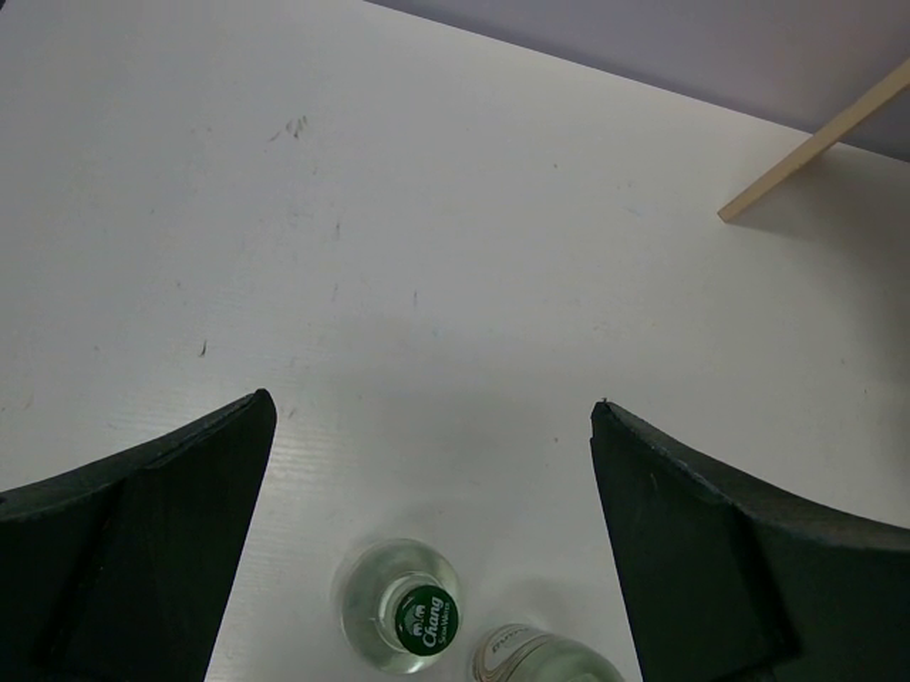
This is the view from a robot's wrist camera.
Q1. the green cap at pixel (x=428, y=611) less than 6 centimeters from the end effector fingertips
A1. no

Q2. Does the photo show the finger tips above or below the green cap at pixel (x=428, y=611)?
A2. above

